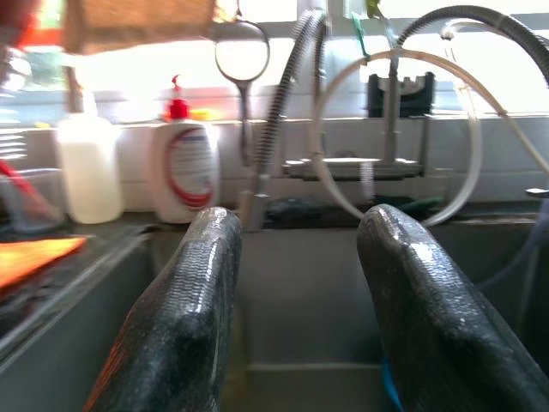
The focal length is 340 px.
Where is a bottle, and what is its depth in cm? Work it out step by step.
Location: (184, 165)
Opposite edges: (180, 85), (186, 222)
Size in pixels = √((186 - 180)² + (222 - 85)²) = 137 px
Actual size ≈ 17.5 cm
Depth = focal length × actual size / size in pixels = 340 × 17.5 / 137 = 43.4 cm
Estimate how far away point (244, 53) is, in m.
0.453
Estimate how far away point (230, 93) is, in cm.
48.9
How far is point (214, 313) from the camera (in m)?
0.061
